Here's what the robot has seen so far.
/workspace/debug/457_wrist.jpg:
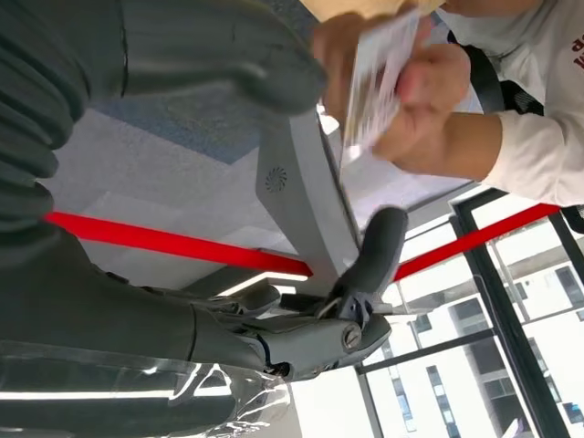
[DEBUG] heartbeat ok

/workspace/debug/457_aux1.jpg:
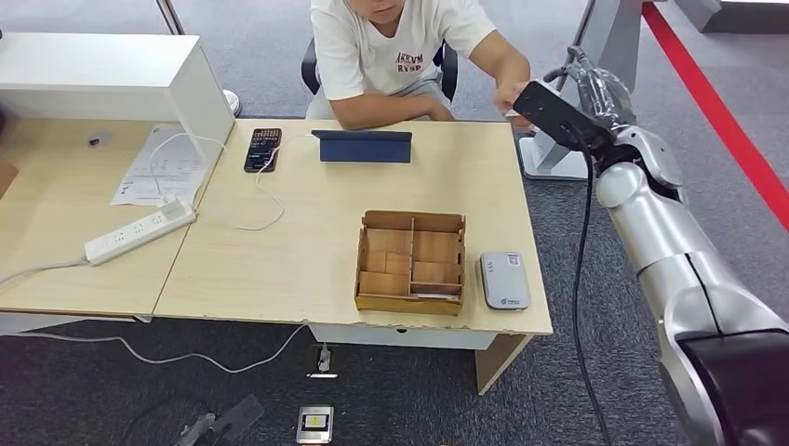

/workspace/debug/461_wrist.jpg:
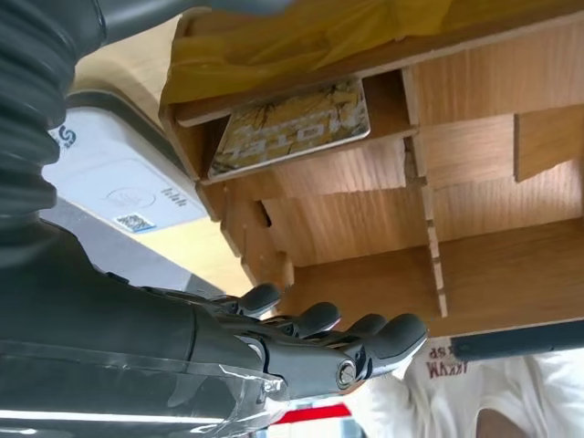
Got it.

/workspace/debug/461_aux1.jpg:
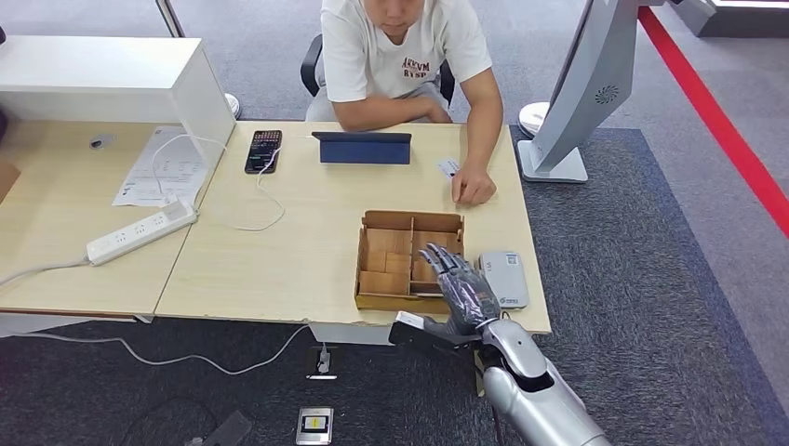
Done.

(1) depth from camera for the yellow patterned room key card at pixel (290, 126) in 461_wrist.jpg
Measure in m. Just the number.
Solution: 0.134
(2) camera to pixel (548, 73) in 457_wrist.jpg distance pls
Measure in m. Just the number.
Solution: 0.617
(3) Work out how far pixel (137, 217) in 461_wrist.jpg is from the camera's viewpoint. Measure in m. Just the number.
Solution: 0.315
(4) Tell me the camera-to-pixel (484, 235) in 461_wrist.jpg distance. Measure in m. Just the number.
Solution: 0.246
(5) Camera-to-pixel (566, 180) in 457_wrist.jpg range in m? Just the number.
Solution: 0.535
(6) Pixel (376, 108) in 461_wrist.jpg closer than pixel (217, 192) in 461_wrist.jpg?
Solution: Yep
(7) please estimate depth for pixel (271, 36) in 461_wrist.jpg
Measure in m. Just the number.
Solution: 0.176
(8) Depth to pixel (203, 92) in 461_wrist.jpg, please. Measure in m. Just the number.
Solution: 0.168
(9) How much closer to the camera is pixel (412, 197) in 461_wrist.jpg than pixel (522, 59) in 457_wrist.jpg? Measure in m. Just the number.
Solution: 0.470
